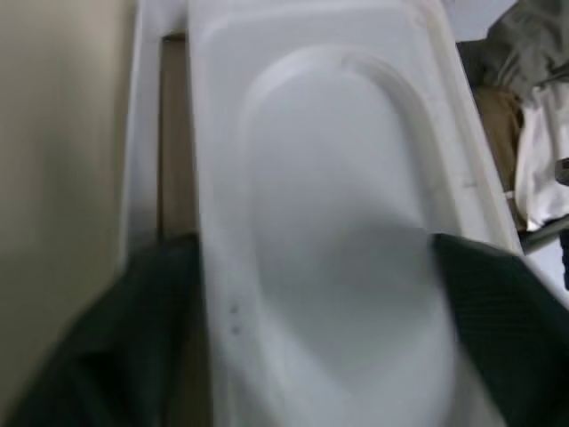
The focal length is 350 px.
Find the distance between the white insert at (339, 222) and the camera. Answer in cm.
around 9.9cm

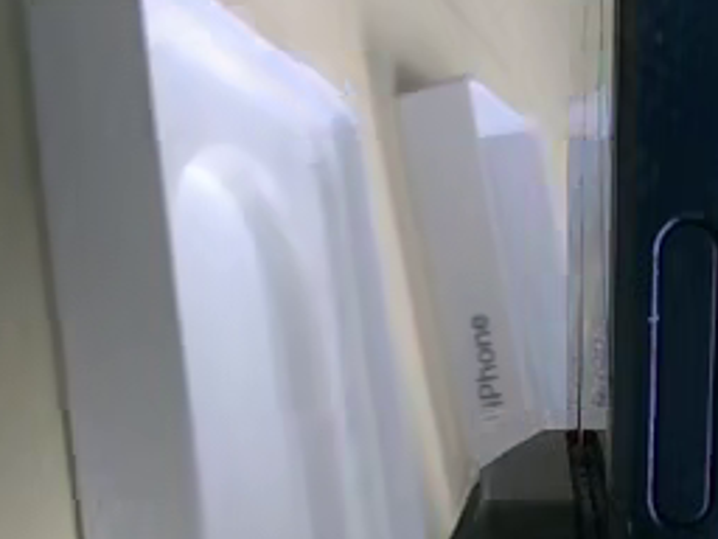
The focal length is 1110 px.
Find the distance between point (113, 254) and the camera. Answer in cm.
around 18.7cm

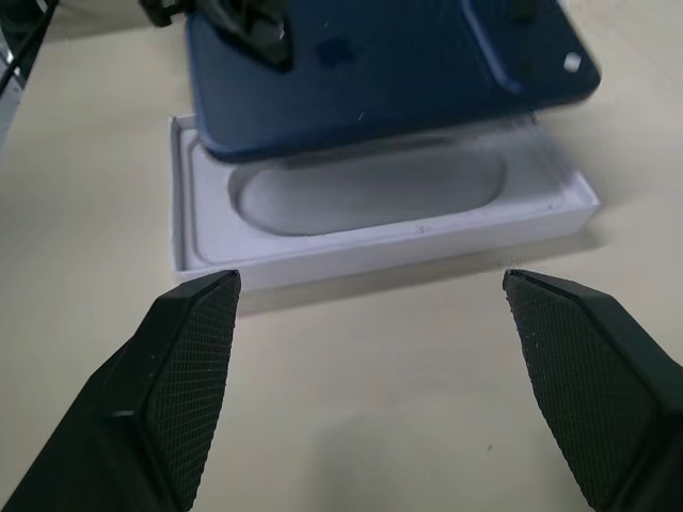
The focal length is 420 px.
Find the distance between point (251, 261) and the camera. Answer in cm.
around 17.2cm

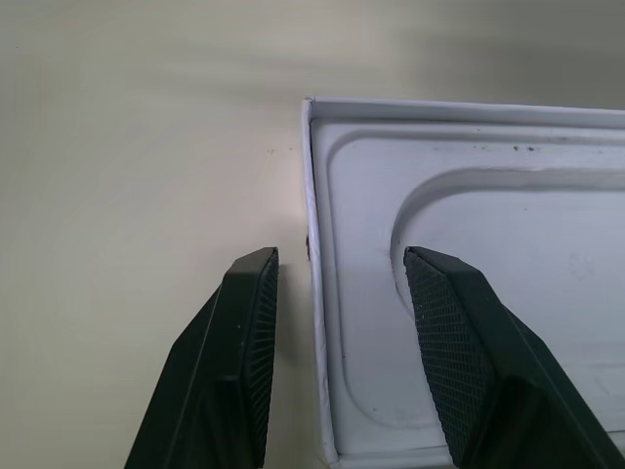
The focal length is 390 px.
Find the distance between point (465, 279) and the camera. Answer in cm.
around 7.5cm

